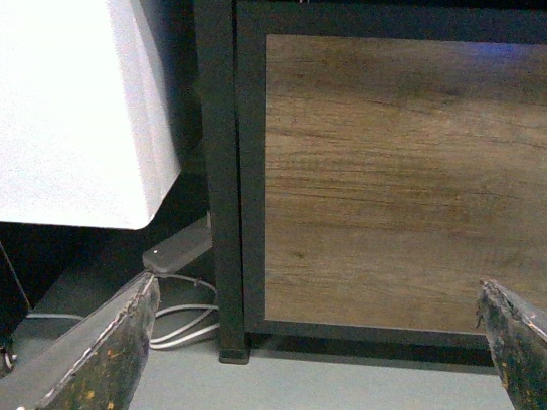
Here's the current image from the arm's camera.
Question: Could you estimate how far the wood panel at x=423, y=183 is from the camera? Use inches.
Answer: 17.9

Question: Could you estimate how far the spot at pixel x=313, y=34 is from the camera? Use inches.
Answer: 15.1

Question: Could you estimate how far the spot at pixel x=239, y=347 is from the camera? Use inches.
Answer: 26.7

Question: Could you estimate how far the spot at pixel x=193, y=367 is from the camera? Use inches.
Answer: 27.2

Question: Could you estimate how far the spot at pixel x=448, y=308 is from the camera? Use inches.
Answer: 22.1

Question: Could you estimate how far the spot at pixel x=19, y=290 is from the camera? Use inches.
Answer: 28.3

